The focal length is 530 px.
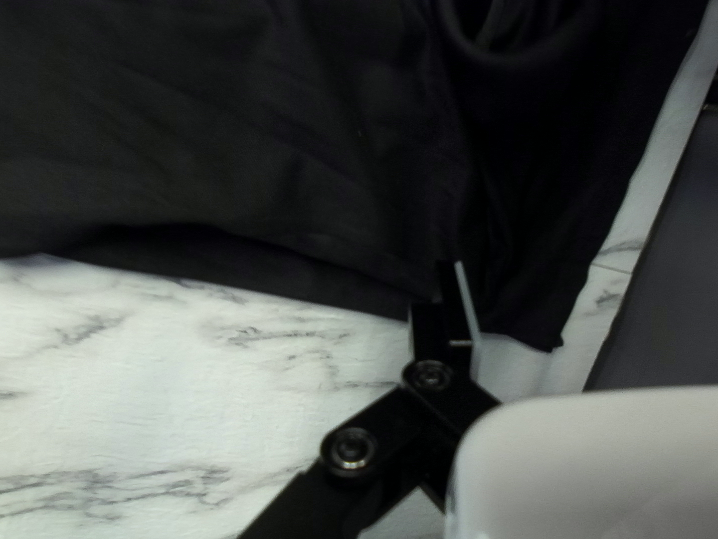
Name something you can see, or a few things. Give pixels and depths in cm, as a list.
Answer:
- t-shirt [210, 150]: 24.0 cm

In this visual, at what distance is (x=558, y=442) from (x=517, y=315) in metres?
0.292

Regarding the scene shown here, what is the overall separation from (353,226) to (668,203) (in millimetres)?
252

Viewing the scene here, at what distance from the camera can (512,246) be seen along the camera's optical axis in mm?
330

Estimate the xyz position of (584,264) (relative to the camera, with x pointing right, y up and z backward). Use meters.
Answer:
(0.157, 0.004, -0.358)

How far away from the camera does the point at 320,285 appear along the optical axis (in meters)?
0.297

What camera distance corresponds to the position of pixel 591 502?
0.063 m

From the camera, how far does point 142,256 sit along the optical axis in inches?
10.18

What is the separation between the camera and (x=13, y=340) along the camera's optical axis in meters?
0.260

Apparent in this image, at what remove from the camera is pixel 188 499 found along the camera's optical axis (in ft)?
1.042

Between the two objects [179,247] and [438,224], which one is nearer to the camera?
[179,247]

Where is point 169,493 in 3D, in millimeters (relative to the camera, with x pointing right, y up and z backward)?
(-111, -131, -312)

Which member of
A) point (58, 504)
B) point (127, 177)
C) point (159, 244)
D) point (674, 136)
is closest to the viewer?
point (127, 177)

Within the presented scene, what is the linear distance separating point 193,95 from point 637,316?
34.8cm

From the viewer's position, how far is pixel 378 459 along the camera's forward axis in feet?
0.308

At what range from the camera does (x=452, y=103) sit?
0.288m

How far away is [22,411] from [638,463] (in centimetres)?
29.3

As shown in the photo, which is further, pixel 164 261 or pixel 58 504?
pixel 58 504
